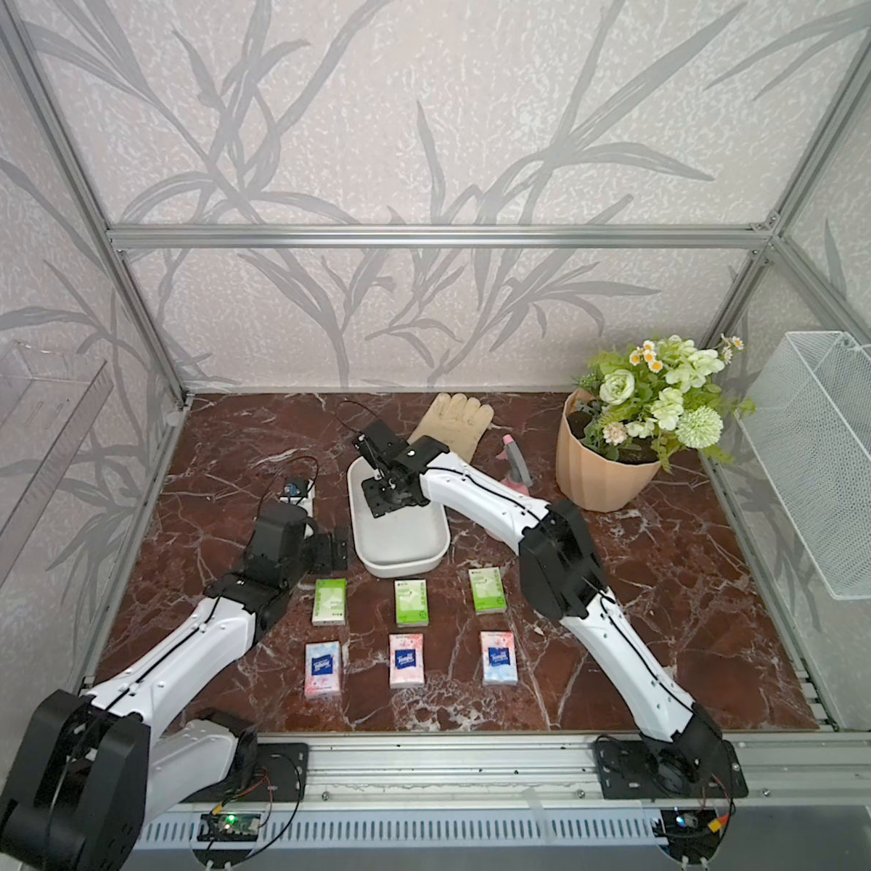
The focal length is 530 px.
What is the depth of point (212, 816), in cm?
70.9
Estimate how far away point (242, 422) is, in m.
1.183
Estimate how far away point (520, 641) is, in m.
0.870
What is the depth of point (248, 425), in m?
1.173
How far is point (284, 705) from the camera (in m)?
0.810
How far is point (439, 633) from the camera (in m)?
0.884
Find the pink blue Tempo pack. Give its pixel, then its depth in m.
(323, 660), 0.822 m
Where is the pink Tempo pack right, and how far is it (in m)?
(406, 649), 0.836 m
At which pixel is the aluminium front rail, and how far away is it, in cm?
(419, 774), 76.1 cm
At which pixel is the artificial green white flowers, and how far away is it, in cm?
(618, 400), 86.0 cm
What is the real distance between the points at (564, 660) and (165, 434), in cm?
95.2
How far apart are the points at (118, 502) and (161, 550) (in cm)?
15.1
